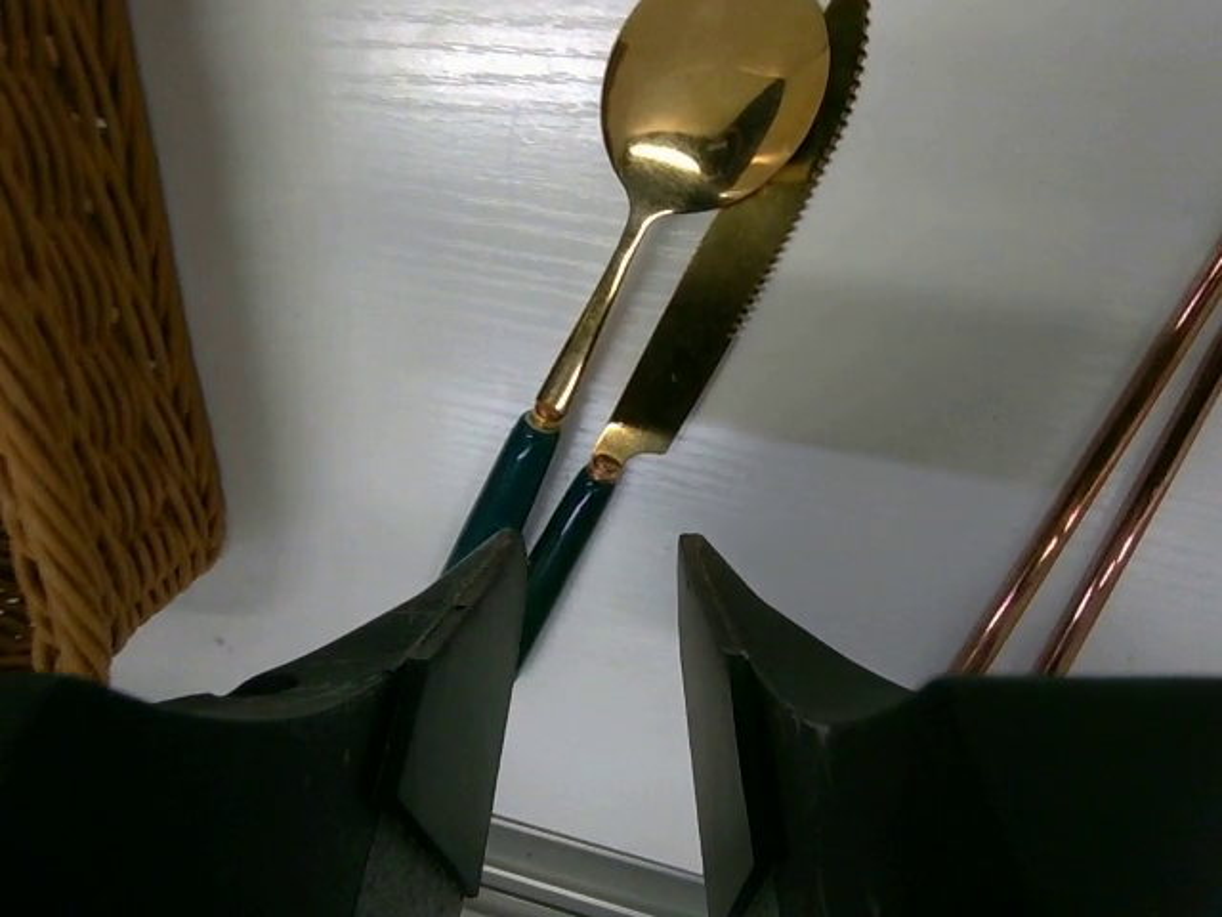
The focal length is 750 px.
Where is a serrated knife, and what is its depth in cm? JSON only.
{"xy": [722, 281], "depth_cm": 16.0}
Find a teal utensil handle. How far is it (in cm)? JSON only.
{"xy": [520, 469], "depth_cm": 18.9}
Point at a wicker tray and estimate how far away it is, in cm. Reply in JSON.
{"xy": [111, 507], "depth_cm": 17.8}
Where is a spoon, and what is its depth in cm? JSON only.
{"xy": [715, 85], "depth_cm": 14.2}
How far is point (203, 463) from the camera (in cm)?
21.3
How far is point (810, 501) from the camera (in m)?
0.177
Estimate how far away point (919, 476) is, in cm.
16.8
